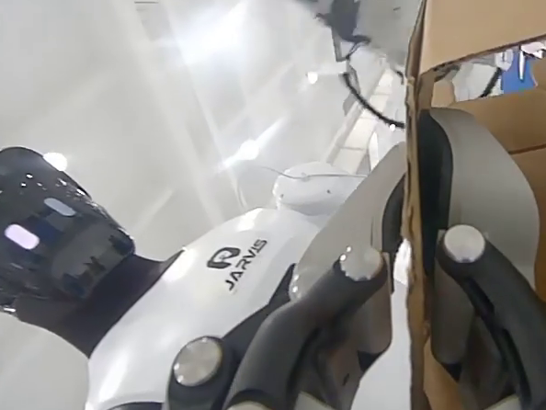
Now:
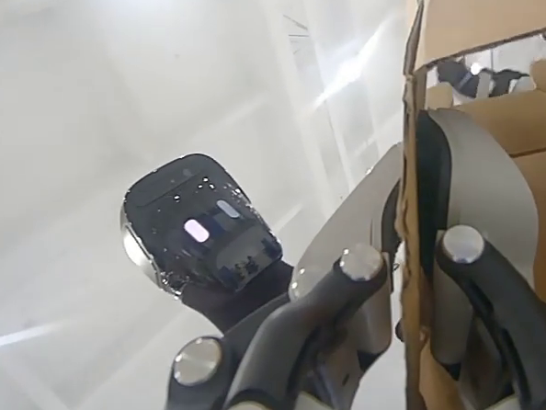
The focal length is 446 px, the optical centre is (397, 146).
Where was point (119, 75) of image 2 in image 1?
out of view
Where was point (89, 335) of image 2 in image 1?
out of view
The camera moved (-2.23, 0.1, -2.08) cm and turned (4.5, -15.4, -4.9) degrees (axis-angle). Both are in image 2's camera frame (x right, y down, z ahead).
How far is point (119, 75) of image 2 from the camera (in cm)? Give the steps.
In image 1: out of view, so can't triangulate
Depth ≈ 353.2 cm
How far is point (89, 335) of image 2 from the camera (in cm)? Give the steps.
In image 1: out of view, so can't triangulate
Depth ≈ 349.7 cm
